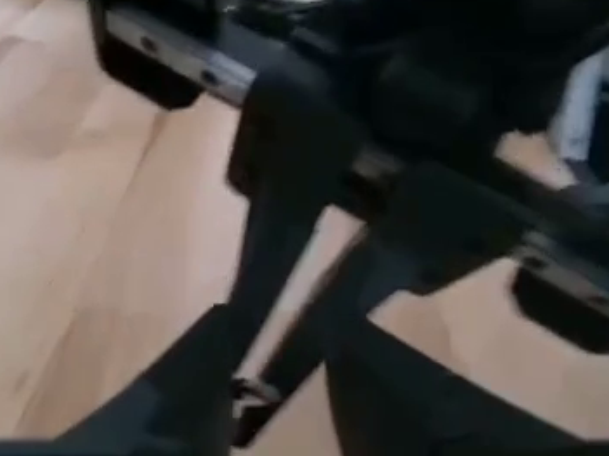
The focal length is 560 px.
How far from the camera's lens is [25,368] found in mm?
216

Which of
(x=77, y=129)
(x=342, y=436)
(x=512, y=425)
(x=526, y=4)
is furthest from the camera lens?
(x=77, y=129)

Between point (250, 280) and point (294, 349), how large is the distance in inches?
0.72

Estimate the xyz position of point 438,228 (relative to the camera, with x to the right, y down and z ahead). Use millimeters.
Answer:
(29, 0, 130)

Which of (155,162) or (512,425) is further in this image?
(155,162)

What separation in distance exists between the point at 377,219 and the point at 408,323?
0.181 metres

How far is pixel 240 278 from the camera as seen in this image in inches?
5.01

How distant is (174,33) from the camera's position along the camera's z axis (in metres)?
0.147

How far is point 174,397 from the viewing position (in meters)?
0.067

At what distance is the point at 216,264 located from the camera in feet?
0.963

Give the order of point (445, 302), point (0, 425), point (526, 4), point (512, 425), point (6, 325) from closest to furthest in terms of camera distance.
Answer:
point (512, 425) < point (526, 4) < point (0, 425) < point (6, 325) < point (445, 302)

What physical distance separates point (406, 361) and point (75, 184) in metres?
0.275

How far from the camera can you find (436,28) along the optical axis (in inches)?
5.19

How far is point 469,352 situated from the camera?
297 mm

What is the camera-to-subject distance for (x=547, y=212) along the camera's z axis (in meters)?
0.140

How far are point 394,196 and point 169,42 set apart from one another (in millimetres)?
72

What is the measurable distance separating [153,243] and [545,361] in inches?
8.45

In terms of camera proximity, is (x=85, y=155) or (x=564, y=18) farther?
(x=85, y=155)

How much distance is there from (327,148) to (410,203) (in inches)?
0.88

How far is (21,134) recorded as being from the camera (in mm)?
332

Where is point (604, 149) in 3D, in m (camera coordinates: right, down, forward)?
(0.303, -0.079, 0.616)

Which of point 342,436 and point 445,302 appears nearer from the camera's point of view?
point 342,436

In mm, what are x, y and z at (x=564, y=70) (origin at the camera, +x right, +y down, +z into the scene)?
(56, -34, 129)
